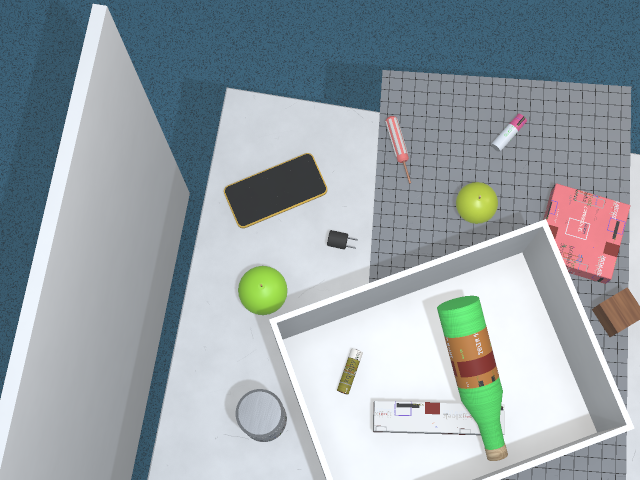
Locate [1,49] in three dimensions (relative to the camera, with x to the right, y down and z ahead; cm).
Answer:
(-72.8, -43.5, 260.7)

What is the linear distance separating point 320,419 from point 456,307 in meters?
0.27

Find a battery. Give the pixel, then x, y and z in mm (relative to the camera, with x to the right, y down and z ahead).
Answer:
[349,371], at (43, 191, 1657)

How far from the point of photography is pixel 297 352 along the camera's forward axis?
1.68 m

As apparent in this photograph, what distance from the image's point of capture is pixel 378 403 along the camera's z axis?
162.8cm

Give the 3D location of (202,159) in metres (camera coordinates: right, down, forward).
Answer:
(-0.262, -0.180, 2.546)

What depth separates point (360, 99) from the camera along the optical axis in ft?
8.45

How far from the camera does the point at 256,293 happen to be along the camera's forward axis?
1640mm

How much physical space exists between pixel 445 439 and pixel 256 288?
35.0 centimetres

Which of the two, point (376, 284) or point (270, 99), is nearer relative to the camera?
point (376, 284)

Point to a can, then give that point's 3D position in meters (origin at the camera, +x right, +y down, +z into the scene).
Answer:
(261, 415), at (-0.079, 0.238, 1.545)

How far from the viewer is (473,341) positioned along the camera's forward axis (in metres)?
1.56

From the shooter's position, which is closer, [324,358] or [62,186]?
[62,186]

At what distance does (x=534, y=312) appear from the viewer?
5.554ft

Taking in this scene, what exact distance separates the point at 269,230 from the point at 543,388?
0.47 metres

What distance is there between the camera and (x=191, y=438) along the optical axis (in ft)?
5.44

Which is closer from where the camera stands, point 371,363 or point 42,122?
point 371,363

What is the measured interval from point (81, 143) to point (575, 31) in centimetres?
143.2

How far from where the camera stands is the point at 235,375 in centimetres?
167.9
